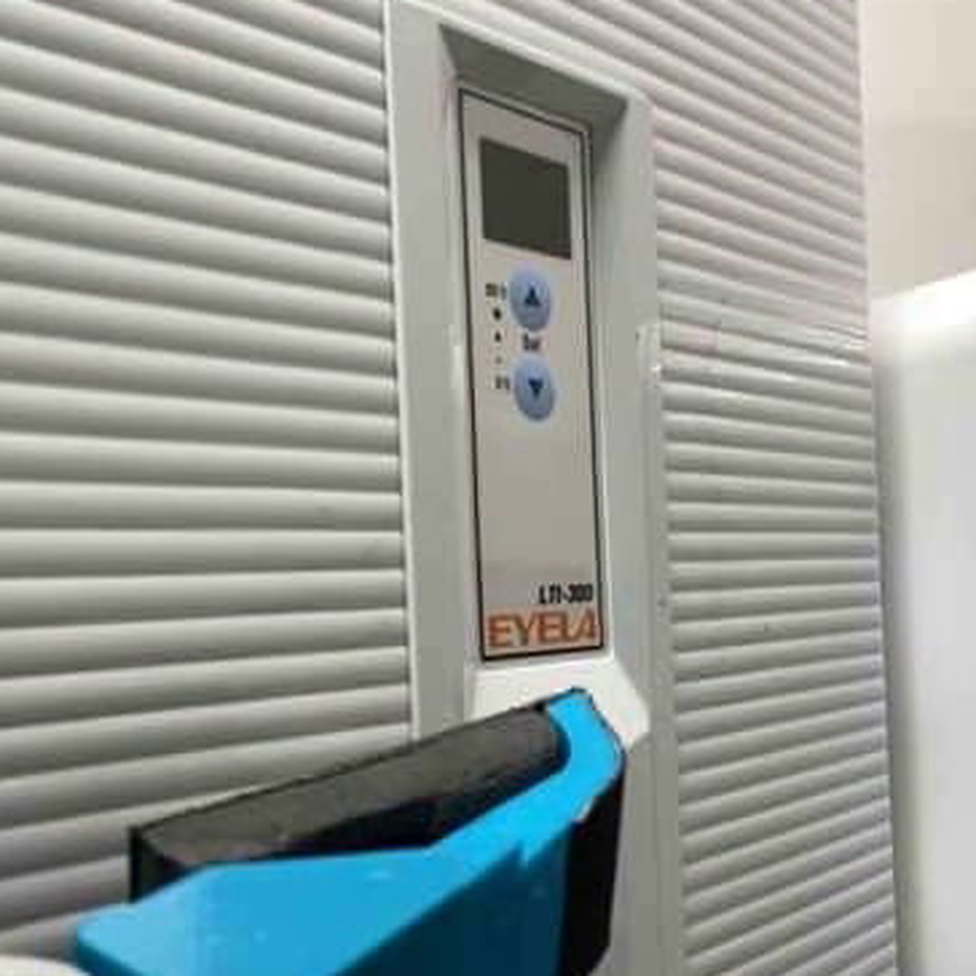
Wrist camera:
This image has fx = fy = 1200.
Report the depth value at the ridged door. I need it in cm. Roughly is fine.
17
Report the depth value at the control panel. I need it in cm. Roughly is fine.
25
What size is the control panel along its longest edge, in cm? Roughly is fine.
11
